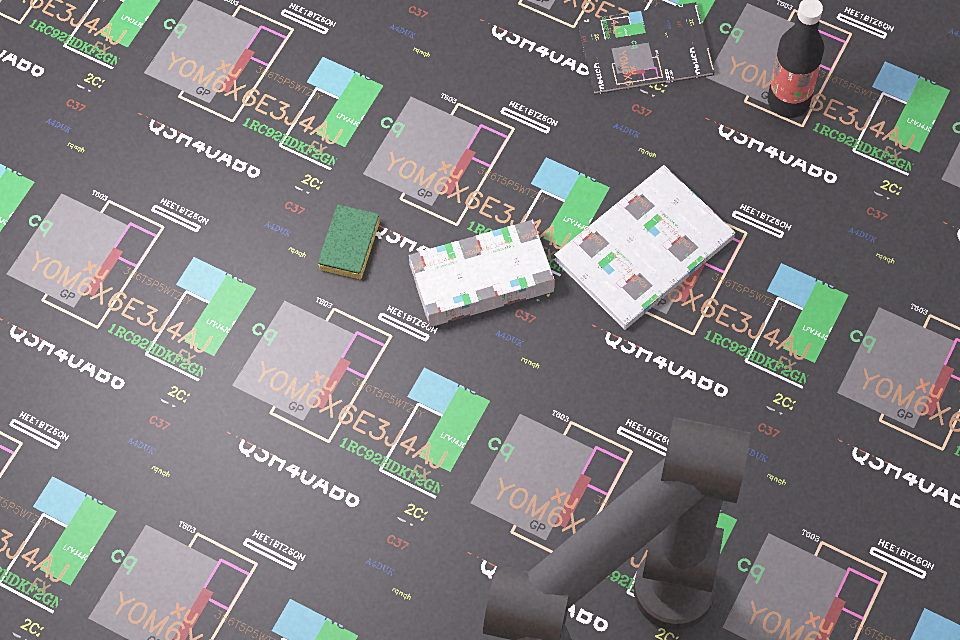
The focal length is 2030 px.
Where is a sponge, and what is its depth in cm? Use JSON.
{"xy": [348, 241], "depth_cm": 271.1}
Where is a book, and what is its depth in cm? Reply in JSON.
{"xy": [645, 48], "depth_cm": 284.4}
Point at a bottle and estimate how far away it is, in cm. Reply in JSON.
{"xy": [797, 63], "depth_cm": 267.7}
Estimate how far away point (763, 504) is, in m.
2.574
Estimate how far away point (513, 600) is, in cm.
214.7
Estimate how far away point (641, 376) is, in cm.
264.9
